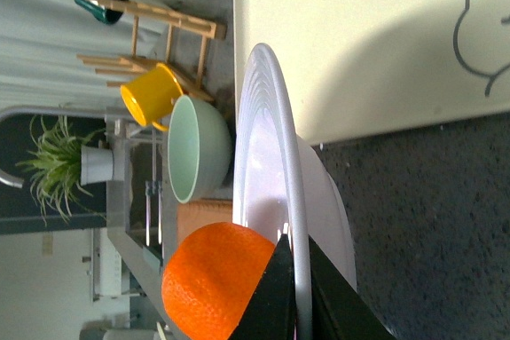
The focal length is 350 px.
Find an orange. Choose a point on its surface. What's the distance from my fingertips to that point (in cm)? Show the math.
Where the fingertips would meet: at (284, 243), depth ≈ 10.0 cm
Orange: at (214, 271), depth ≈ 16.2 cm
Ahead = object depth - fingertip depth = 16.2 - 10.0 = 6.2 cm
Right of the fingertips ≈ -2.7 cm
Down from the fingertips ≈ 2.7 cm
Straight-line distance = sqrt(ahead^2 + right^2 + down^2) = sqrt(6.2^2 + (-2.7)^2 + 2.7^2) = 7.3 cm
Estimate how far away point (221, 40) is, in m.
0.476
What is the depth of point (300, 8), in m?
0.307
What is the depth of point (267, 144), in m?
0.212
